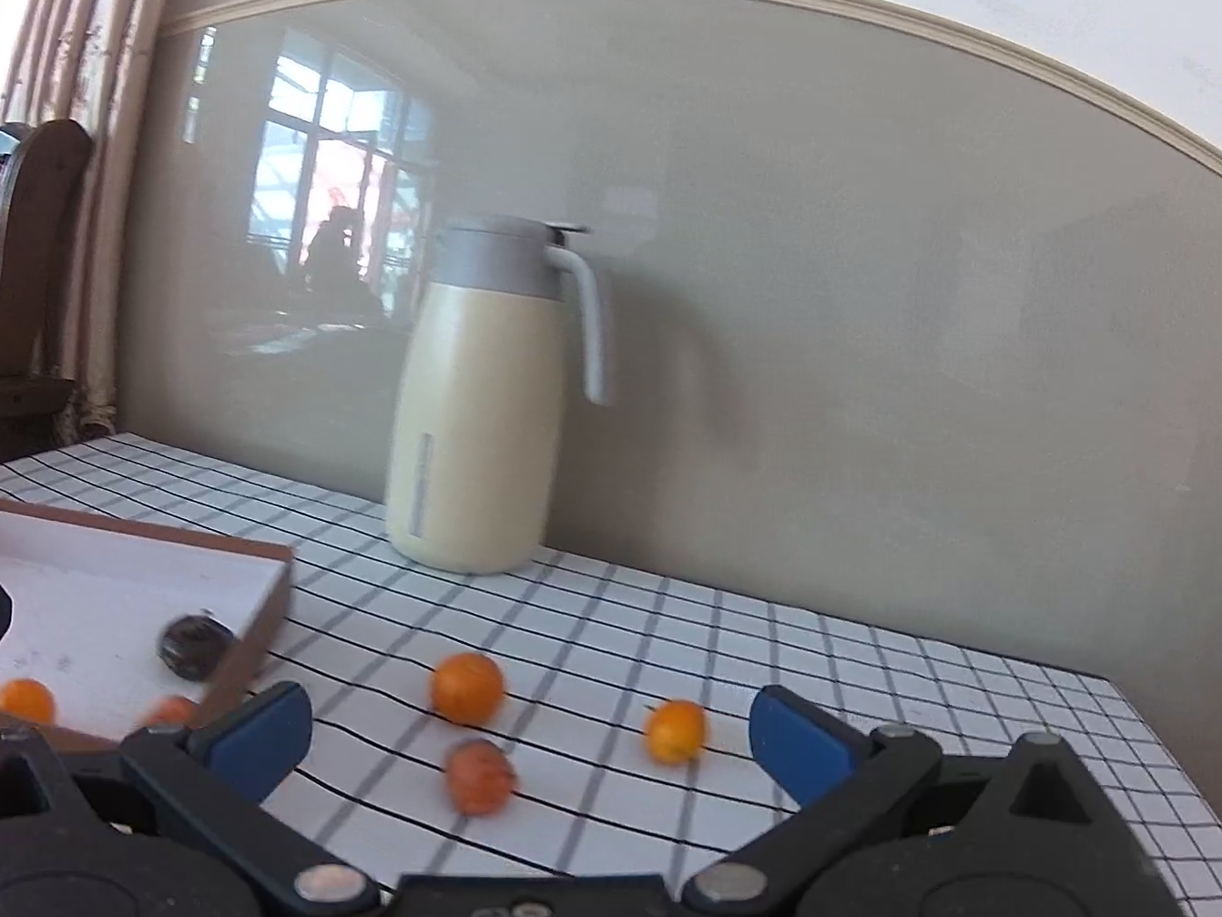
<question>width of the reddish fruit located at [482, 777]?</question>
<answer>3 cm</answer>
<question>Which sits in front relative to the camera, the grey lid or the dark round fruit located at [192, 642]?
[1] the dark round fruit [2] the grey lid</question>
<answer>1</answer>
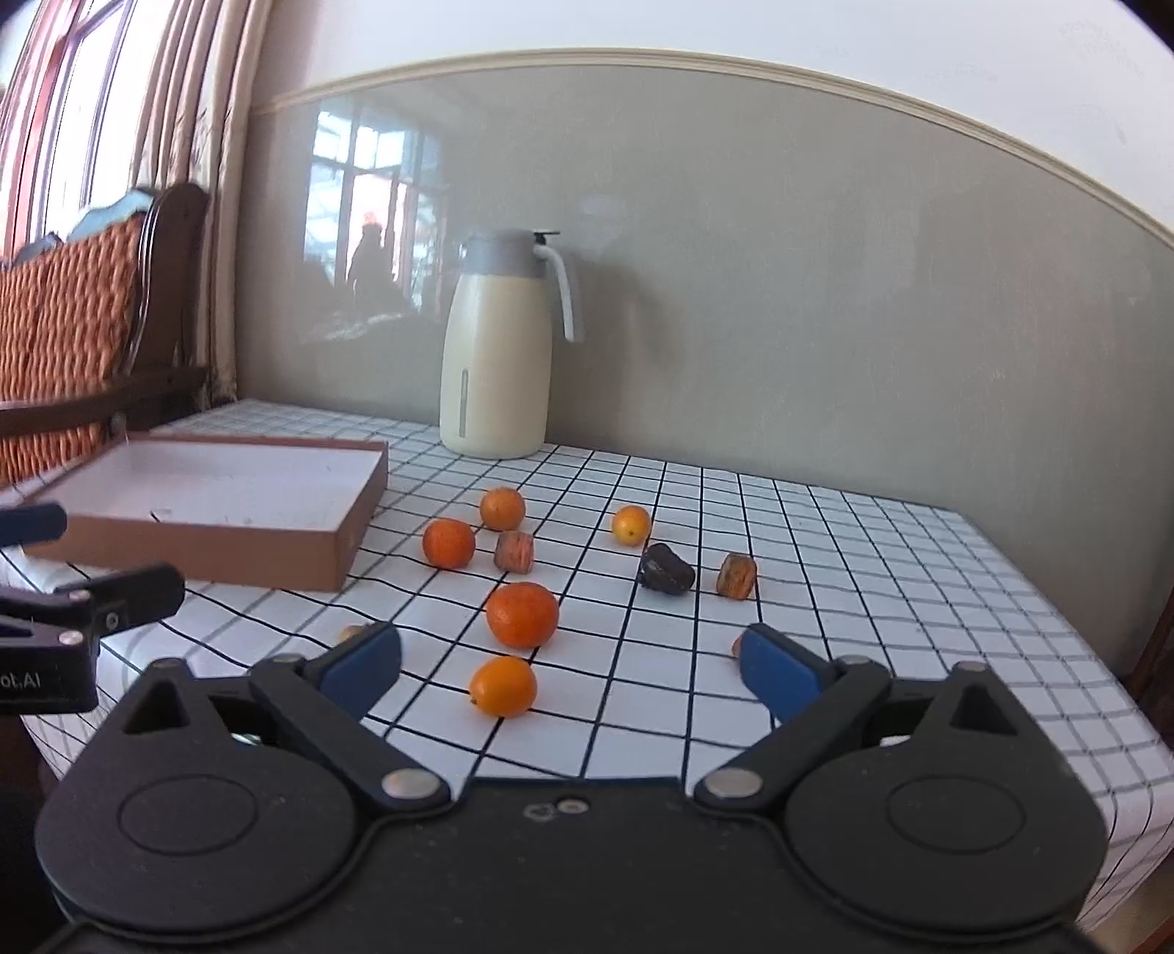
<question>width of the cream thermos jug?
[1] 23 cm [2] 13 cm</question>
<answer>2</answer>
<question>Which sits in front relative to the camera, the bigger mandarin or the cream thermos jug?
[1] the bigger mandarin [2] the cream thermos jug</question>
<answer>1</answer>
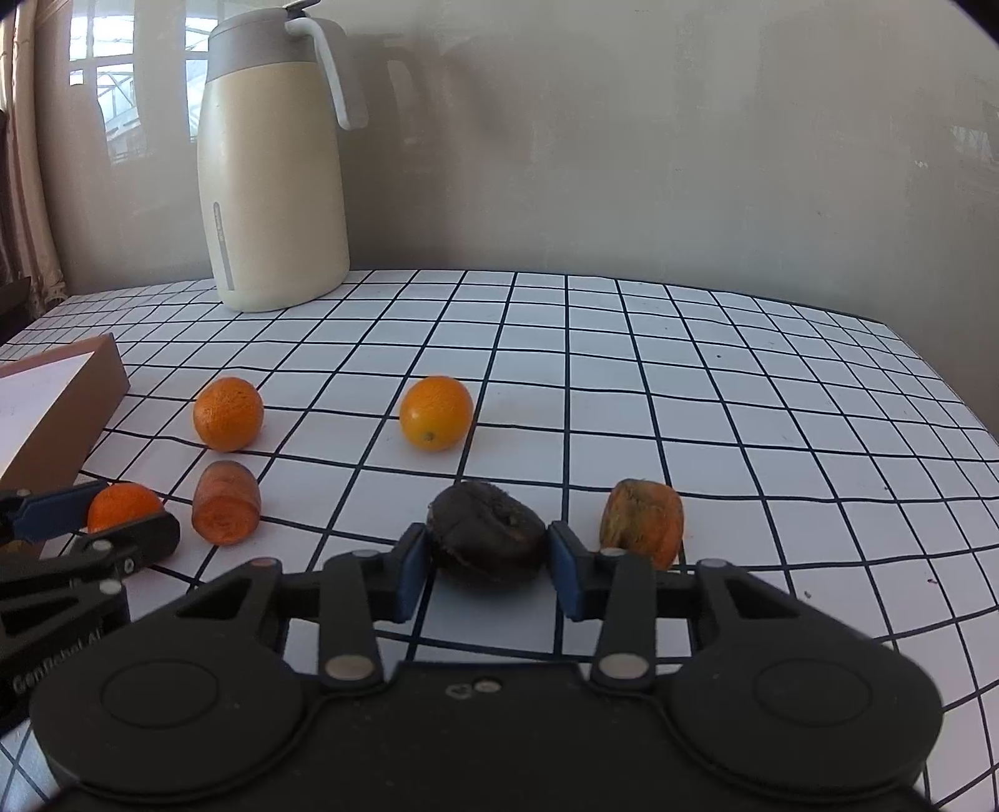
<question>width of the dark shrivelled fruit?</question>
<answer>4 cm</answer>
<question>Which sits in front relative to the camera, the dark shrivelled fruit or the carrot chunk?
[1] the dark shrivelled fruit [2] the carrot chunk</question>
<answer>1</answer>
